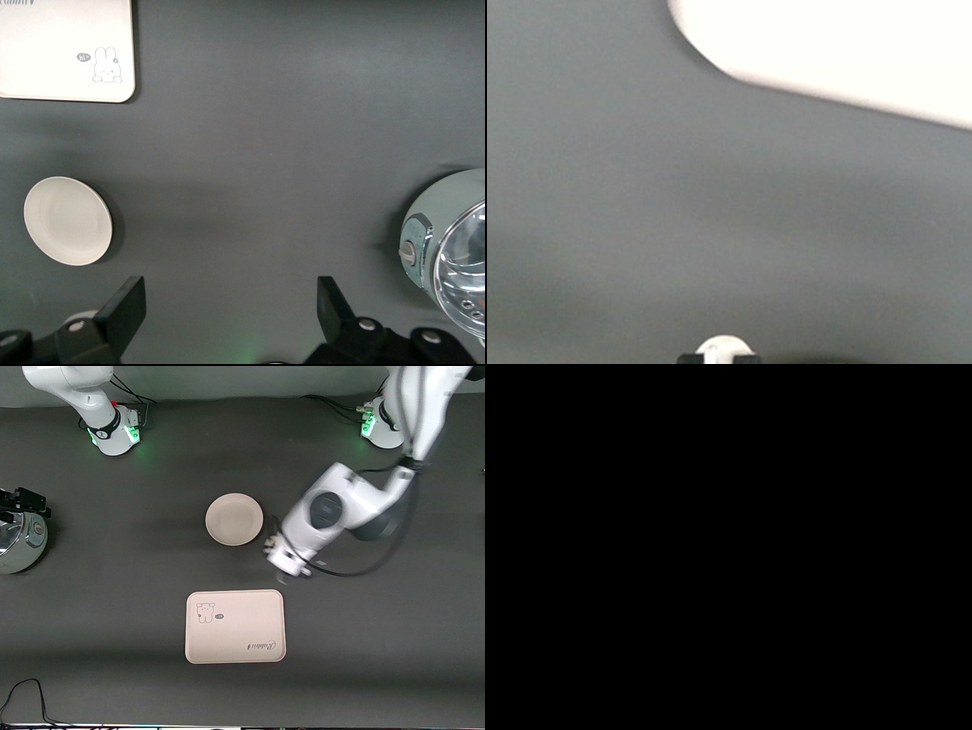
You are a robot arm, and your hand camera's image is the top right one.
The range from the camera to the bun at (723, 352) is sixteen centimetres.
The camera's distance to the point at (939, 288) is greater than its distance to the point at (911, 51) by five centimetres.
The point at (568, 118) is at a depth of thirty-one centimetres.
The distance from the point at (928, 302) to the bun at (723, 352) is twenty-four centimetres.
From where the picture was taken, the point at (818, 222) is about thirty-four centimetres away.
